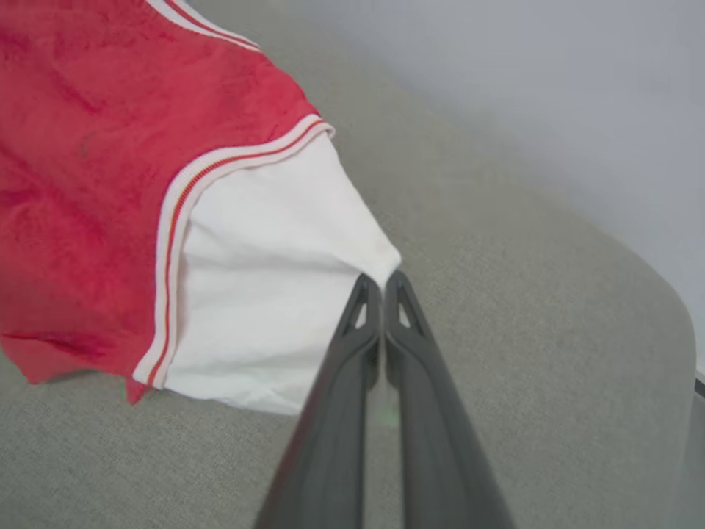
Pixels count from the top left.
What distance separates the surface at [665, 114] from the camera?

15.0 inches.

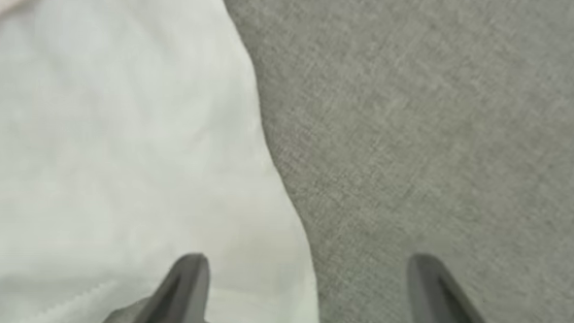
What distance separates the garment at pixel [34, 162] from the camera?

4.8 inches.

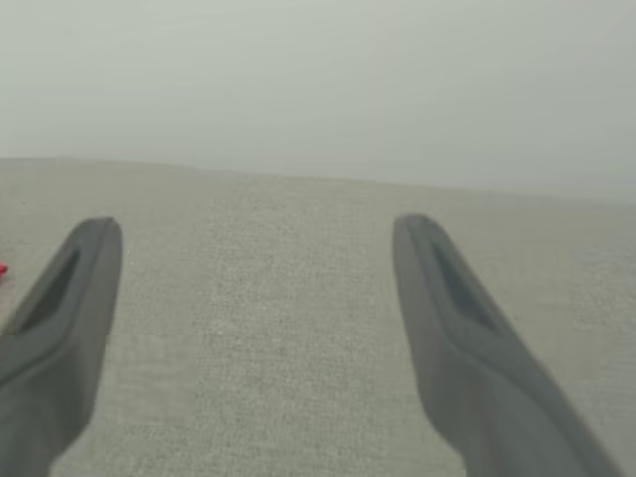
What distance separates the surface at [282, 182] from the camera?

19.1 inches.

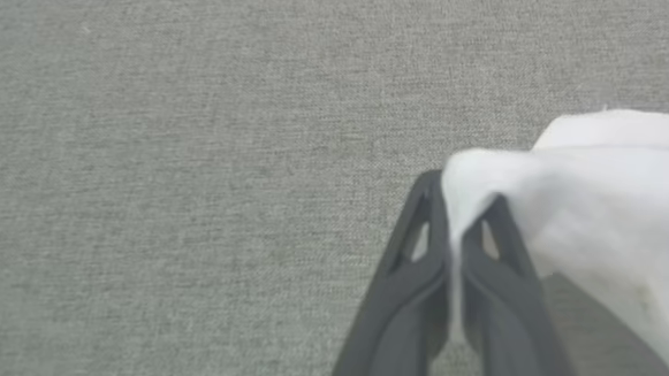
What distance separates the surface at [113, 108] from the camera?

8.6 inches.

